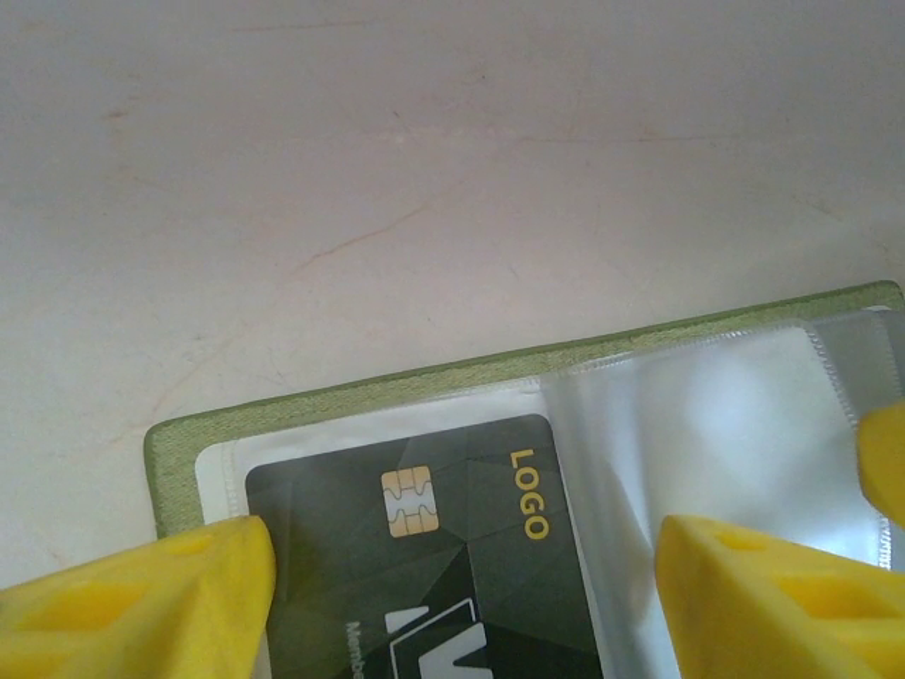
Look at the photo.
What lateral correction lines the TCP up with the black VIP card seen at x=426, y=548?
left: 0.6 cm
Checking: how far is the black VIP card seen at x=426, y=548 from my camera right now?
9.9 cm
in gripper frame, up/down to the black VIP card seen at x=426, y=548?
down: 0.4 cm
